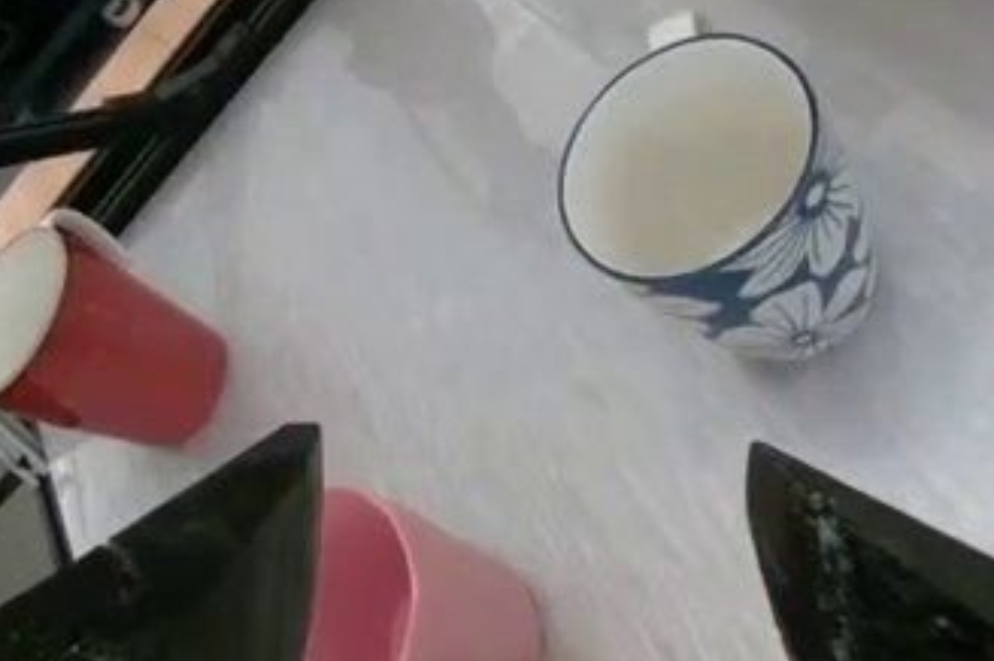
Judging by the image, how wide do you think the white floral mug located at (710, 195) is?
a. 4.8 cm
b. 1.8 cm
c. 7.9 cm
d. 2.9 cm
c
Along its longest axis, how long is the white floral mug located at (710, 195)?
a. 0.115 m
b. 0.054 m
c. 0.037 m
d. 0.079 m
a
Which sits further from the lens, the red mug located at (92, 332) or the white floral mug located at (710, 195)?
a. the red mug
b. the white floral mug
a
